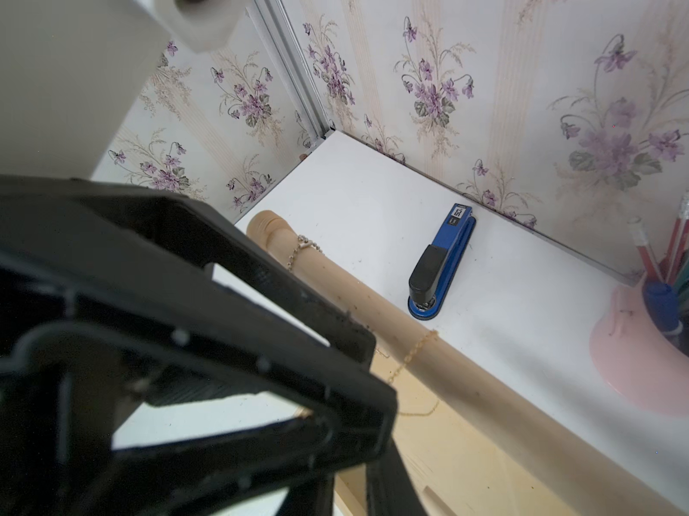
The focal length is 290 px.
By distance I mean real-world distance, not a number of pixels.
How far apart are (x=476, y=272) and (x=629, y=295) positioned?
16.1cm

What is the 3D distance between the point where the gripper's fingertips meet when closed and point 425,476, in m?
0.262

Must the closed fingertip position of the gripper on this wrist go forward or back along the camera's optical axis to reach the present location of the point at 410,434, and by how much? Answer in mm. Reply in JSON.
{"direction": "forward", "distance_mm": 217}

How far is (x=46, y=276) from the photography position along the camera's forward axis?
4.0 centimetres

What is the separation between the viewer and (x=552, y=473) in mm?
90

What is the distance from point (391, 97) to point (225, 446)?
477 millimetres

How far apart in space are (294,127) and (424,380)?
25.58 inches

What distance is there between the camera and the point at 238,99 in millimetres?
563

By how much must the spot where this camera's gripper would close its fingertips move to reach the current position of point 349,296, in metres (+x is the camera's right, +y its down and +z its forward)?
(0.002, -0.033, 0.039)

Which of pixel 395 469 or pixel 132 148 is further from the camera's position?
pixel 132 148

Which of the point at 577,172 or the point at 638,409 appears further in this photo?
the point at 577,172

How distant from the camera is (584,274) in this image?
0.333m

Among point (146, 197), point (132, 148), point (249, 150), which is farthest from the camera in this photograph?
point (249, 150)

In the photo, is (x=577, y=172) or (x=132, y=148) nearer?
(x=577, y=172)

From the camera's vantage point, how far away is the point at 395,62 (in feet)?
1.298

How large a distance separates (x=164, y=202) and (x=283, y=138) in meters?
0.621

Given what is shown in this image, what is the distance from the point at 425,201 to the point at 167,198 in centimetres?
41.6

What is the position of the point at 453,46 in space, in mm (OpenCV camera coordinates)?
(121, -219, 319)

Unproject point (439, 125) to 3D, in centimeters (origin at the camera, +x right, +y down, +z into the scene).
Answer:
(13.5, -17.5, 40.9)

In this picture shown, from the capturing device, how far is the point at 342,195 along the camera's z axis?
0.525 m

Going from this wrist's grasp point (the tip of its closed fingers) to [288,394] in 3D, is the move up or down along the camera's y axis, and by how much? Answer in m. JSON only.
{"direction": "up", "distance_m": 0.024}

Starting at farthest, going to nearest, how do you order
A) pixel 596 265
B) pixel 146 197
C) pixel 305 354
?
pixel 596 265 → pixel 146 197 → pixel 305 354

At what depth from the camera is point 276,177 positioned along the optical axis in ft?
2.276

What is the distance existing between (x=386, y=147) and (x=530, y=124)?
268 millimetres

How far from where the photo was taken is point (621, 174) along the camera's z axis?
27.4 cm

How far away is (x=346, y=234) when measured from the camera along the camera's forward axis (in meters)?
0.480

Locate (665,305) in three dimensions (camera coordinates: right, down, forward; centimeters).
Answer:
(22.3, 3.1, 20.1)
